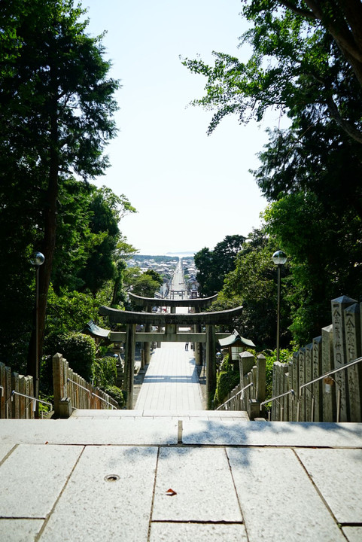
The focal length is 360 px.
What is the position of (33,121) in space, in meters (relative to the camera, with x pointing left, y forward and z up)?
(4.63, 11.23, 4.69)

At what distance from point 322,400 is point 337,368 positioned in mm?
847

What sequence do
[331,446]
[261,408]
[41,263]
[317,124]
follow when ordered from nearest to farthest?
[331,446], [261,408], [41,263], [317,124]

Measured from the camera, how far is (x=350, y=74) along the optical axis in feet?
32.0

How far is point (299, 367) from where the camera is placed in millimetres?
5020

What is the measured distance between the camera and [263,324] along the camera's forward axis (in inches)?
776

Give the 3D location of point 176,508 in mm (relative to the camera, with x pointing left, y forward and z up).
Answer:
(27, 2162, -1435)

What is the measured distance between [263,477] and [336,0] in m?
7.24

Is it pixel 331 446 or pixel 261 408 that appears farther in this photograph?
pixel 261 408

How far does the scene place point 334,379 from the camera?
400cm

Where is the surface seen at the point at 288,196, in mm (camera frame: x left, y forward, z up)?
(-3242, 10781, 2233)

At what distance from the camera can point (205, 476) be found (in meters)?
2.52

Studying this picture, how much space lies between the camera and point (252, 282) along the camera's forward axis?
68.1 ft

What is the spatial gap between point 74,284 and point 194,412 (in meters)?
8.76

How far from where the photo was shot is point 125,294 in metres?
40.2

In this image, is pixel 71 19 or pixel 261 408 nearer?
pixel 261 408

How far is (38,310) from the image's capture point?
10305mm

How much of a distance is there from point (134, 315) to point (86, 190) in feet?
18.9

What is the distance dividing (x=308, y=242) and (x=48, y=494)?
991 cm

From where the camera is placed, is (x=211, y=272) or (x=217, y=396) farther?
(x=211, y=272)

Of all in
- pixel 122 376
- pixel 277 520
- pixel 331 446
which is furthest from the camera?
pixel 122 376

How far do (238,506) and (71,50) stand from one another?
12872 mm

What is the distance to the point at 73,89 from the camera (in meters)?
11.7
